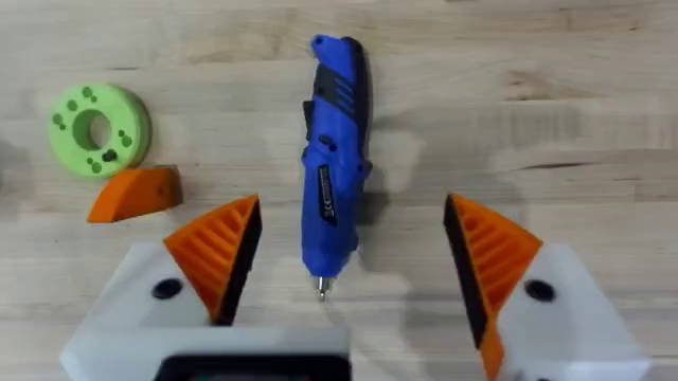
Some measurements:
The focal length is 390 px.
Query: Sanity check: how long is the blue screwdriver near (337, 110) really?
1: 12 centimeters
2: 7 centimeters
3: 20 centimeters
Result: 3: 20 centimeters
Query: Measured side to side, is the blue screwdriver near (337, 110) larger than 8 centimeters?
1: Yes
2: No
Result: 2: No
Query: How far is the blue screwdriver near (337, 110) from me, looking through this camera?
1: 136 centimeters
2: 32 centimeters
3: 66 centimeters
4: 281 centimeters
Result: 2: 32 centimeters
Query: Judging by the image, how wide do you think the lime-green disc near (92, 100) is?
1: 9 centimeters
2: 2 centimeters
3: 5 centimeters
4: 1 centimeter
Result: 1: 9 centimeters
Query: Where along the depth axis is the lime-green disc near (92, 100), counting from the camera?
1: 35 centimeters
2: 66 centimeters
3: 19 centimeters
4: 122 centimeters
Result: 1: 35 centimeters
